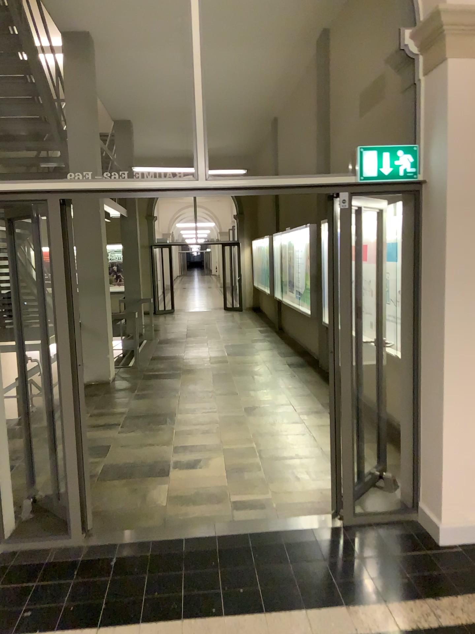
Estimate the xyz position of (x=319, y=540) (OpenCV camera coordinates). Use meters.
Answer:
(0.50, 1.40, 3.19)

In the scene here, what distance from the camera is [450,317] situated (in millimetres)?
3002

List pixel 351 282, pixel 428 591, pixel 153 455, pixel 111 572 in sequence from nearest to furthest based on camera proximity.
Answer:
pixel 428 591 → pixel 111 572 → pixel 351 282 → pixel 153 455

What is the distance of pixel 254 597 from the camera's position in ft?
8.77

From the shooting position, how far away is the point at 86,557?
3068 mm

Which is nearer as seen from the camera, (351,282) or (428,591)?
(428,591)

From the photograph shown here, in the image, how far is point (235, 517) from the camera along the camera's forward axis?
11.5ft

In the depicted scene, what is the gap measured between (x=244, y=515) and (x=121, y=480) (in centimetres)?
113

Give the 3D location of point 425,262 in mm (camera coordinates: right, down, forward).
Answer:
(1124, -282, 3117)

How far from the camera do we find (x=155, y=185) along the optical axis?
304 cm

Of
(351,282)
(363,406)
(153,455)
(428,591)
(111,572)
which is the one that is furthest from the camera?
(153,455)

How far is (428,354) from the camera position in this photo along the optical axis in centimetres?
313

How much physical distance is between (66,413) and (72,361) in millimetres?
334

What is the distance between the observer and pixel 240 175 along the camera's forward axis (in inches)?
121

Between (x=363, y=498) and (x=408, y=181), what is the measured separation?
2146 millimetres

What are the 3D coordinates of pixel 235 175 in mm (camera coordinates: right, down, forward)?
(-9, -792, 3098)

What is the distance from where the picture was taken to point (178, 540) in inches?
128

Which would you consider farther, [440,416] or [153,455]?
[153,455]

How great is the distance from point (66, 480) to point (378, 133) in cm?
321

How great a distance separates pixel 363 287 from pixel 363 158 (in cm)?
83

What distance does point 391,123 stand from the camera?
11.7 feet

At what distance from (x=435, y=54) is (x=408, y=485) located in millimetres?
2752

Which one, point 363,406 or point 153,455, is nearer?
point 363,406
